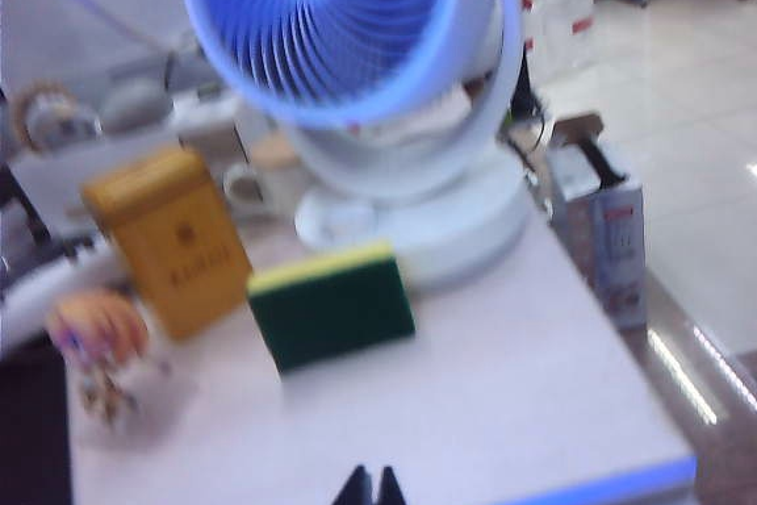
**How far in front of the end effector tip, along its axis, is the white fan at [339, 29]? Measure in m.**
0.344

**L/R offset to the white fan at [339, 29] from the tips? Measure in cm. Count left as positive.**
+5.6

